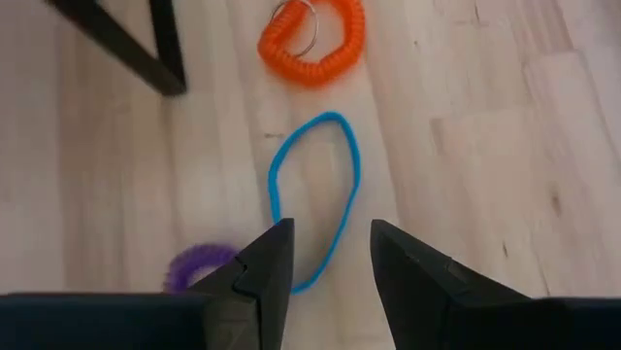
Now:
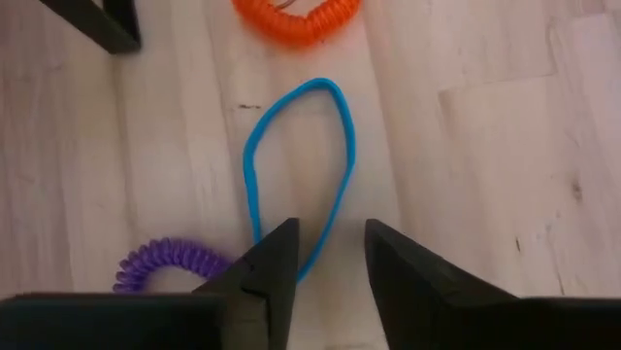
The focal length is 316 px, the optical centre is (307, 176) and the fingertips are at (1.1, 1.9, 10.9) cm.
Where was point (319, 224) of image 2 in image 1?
[331, 232]
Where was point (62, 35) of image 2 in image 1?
[126, 80]
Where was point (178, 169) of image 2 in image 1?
[214, 187]
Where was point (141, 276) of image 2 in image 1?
[184, 276]
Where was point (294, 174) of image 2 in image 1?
[310, 191]
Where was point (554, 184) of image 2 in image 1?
[536, 197]
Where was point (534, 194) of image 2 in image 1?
[518, 206]
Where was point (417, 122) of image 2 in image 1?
[413, 146]
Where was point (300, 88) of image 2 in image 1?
[314, 120]
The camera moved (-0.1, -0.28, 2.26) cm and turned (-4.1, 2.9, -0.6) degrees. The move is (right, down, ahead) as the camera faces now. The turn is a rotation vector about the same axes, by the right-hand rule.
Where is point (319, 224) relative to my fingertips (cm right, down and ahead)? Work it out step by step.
In image 1: (331, 232)
Lens distortion: small
Without the rotation = (331, 232) rotated by (4.1, -2.9, 0.6) degrees = (314, 209)
Disparity in y = 209 - 224 = -15 px
Pixels from centre = 209 - 176 = 33 px
Depth = (focal length · move down - pixels from centre · move ahead) / disparity = (316 · (-0.28) - 33 · 2.26) / (-15) = (-88.48 - 74.58) / (-15) = -163.06 / (-15) = 10.9 cm
Right of the camera = (x - centre x) · depth / focal length = (319 - 307) · 10.9 / 316 = 0.4 cm
Down from the camera = (y - centre y) · depth / focal length = (224 - 176) · 10.9 / 316 = 1.7 cm
From the fingertips = (right, down, depth) - fingertips = (0.4, 1.7, 10.9) - (1.1, 1.9, 10.9) = (-0.7, -0.2, 0.0) cm
Would the fingertips close on that exact spot? yes
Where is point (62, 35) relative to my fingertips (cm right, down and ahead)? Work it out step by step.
In image 1: (126, 80)
Lens distortion: small
Without the rotation = (126, 80) rotated by (4.1, -2.9, 0.6) degrees = (100, 49)
Disparity in x = 100 - 62 = 38 px
Pixels from centre = 100 - 307 = -207 px
Depth = (focal length · move right - pixels from centre · move ahead) / disparity = (316 · (-0.1) - (-207) · 2.26) / 38 = (-31.6 - (-467.82)) / 38 = 436.22 / 38 = 11.5 cm
Right of the camera = (x - centre x) · depth / focal length = (62 - 307) · 11.5 / 316 = -8.9 cm
Down from the camera = (y - centre y) · depth / focal length = (35 - 176) · 11.5 / 316 = -5.1 cm
From the fingertips = (right, down, depth) - fingertips = (-8.9, -5.1, 11.5) - (1.1, 1.9, 10.9) = (-10.0, -7.0, 0.6) cm
Would the fingertips close on that exact spot? no
